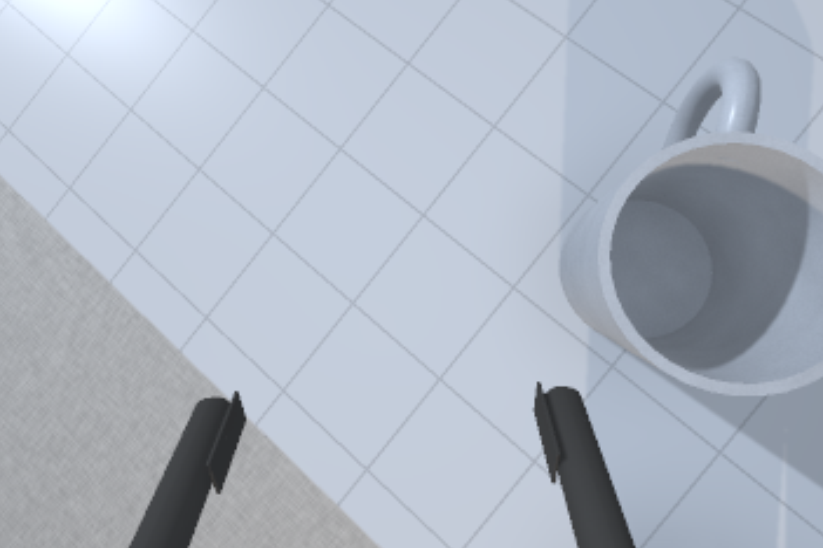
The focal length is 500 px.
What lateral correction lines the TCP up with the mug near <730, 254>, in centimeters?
12.9 centimeters to the right
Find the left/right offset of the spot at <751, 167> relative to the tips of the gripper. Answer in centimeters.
10.3 centimeters to the right
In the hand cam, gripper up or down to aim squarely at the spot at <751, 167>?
up
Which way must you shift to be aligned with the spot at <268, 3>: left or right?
left
